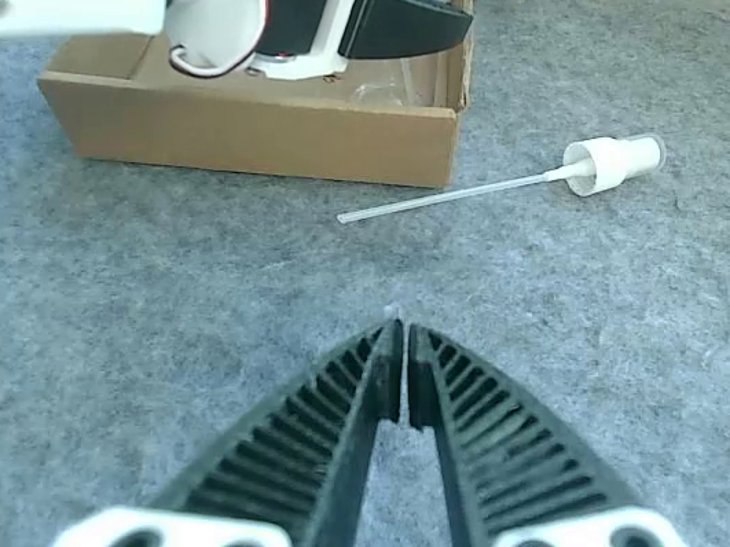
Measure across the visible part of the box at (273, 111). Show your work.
True size ≈ 15.1 cm
Edge pixels: (52, 110), (461, 112)
Size in pixels = √((461 - 52)² + (112 - 110)²) = 409 px
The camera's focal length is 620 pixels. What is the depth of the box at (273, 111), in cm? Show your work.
Distance from the camera = focal length · true size / size in pixels = 620 · 15.1 / 409 = 22.9 cm
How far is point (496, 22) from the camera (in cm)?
34.9
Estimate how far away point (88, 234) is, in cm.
22.7
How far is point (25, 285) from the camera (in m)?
0.211
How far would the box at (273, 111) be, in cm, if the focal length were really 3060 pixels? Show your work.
Distance from the camera = focal length · true size / size in pixels = 3060 · 15.1 / 409 = 113.0 cm
